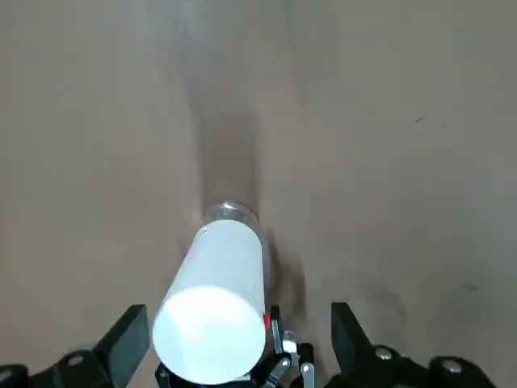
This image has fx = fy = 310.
<question>Up-down offset from the TCP line to the lid at 214,323, per the wrist camera?</question>
<answer>down by 1.1 centimeters</answer>
<question>In this wrist-cam shot, is the lid at 214,323 right of the fingers?</question>
<answer>no</answer>
